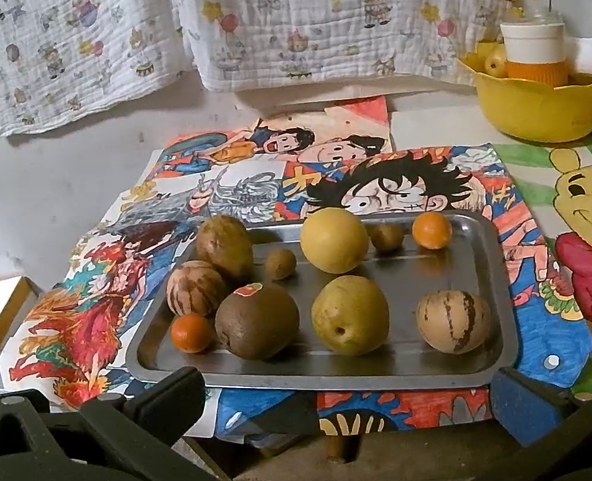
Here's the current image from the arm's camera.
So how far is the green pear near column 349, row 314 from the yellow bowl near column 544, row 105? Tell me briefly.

Roughly 353 mm in a straight line.

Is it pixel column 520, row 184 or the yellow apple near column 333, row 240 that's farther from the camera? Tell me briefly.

I'd go with pixel column 520, row 184.

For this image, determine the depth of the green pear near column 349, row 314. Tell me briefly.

It's about 278 mm away.

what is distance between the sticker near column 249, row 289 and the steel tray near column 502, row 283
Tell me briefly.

Roughly 192 mm.

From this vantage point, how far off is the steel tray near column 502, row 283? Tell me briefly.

Somewhere near 312 mm.

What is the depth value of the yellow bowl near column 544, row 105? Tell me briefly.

432 mm from the camera.

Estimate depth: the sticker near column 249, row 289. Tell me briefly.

The camera is 322 mm from the sticker near column 249, row 289.

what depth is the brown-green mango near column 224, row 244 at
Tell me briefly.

397 mm or so.

